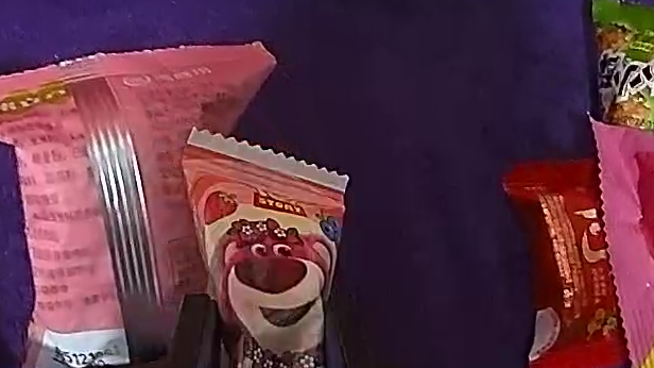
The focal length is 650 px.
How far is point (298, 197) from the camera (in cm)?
13.3
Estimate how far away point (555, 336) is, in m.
0.180
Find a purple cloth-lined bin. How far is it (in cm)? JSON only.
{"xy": [384, 49], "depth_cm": 22.6}
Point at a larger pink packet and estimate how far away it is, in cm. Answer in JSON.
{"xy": [87, 177], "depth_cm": 12.6}
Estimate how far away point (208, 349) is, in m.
0.098
